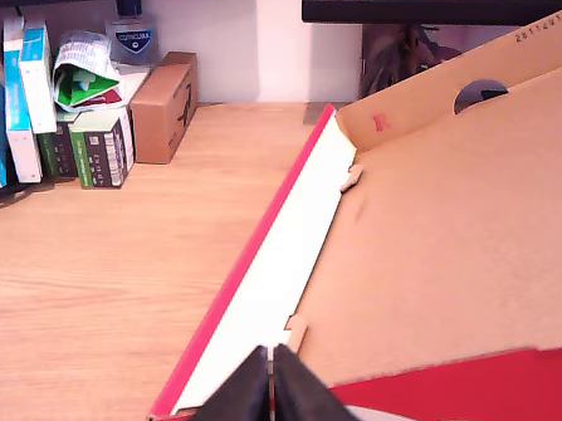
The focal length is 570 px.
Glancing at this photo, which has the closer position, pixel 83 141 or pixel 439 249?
pixel 439 249

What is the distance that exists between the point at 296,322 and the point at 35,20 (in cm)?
38.6

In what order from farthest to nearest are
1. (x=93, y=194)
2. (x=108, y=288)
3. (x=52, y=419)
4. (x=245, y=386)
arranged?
1. (x=93, y=194)
2. (x=108, y=288)
3. (x=52, y=419)
4. (x=245, y=386)

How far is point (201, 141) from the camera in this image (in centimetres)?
55.0

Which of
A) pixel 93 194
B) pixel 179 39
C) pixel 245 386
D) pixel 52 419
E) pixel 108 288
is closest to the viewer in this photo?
pixel 245 386

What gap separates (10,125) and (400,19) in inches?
13.01

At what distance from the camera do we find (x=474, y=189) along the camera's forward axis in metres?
0.329

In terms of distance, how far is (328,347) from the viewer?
0.858 ft

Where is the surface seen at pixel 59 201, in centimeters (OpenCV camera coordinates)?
(-17.4, -0.7, 44.2)

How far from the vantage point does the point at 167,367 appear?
0.290 metres

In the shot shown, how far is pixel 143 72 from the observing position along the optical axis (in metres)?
0.566

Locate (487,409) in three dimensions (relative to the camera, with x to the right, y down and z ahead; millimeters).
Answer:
(60, 58, 165)

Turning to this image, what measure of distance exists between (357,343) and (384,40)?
1.380ft

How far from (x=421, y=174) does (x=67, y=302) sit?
0.240 m

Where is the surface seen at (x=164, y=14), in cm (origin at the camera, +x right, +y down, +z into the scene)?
(-12.3, -20.6, 60.8)

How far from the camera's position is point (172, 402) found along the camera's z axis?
213 mm

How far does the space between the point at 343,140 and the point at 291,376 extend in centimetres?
36.6

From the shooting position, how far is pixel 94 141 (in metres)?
0.441

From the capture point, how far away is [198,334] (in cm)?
24.2

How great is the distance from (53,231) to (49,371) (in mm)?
141

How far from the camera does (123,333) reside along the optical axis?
312mm

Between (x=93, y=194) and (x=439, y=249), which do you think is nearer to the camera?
(x=439, y=249)

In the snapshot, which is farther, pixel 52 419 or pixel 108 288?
pixel 108 288
